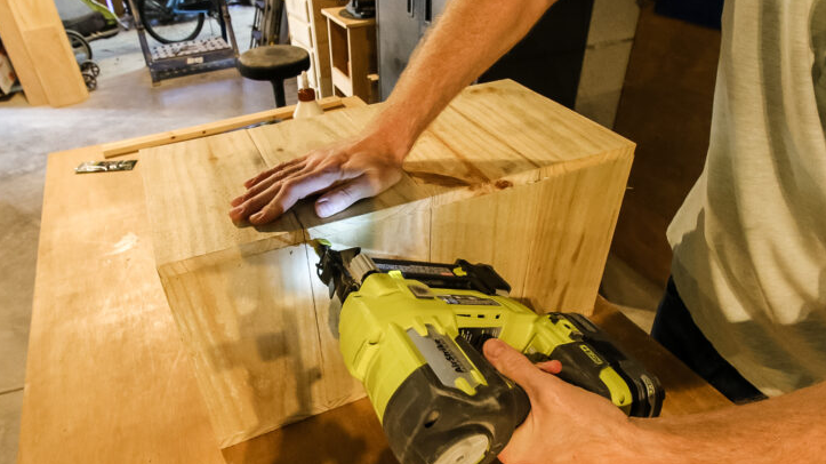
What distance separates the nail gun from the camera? The camera depth at the nail gun is 19.4 inches.
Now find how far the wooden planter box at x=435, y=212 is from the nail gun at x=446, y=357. The real-world distance between the nail gun at x=446, y=357 and the wooden planter box at x=435, y=212 is approximately 7.2 inches.
